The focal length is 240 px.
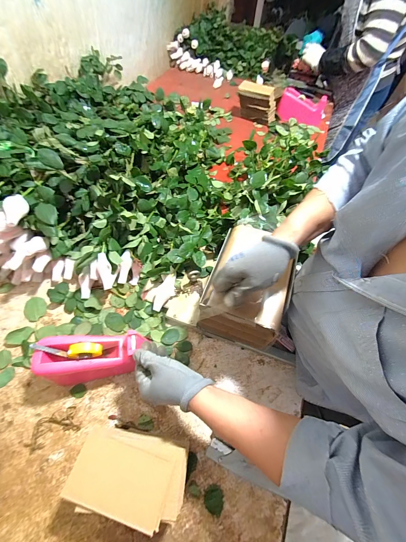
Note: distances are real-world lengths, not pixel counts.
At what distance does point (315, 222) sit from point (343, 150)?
1350mm

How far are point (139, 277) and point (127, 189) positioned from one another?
257 millimetres

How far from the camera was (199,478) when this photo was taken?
429 mm

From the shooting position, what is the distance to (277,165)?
2.258 feet

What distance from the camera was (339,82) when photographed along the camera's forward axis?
1.26 m

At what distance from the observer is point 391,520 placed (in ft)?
0.67

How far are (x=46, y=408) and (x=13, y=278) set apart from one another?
324mm

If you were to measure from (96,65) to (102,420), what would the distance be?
3.691 ft

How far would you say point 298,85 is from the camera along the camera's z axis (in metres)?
1.32

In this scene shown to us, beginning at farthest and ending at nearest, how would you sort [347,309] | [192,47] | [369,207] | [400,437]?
1. [192,47]
2. [347,309]
3. [369,207]
4. [400,437]

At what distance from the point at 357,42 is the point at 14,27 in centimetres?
124.7

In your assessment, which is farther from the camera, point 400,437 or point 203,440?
point 203,440

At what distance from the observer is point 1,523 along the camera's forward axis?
0.39 m

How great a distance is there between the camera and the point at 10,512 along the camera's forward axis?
39.4 centimetres

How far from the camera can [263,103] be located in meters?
1.02

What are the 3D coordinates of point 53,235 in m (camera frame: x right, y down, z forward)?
(-0.332, -0.079, 0.527)

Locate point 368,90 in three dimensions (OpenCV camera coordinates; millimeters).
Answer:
(814, -885, 1167)

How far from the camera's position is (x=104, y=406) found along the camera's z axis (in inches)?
18.86

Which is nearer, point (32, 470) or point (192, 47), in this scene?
point (32, 470)

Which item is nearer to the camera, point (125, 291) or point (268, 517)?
point (268, 517)

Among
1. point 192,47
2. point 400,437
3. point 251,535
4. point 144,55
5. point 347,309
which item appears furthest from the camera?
point 192,47

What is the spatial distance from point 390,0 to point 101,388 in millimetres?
1644

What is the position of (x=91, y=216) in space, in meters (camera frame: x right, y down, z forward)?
(-0.299, -0.146, 0.638)
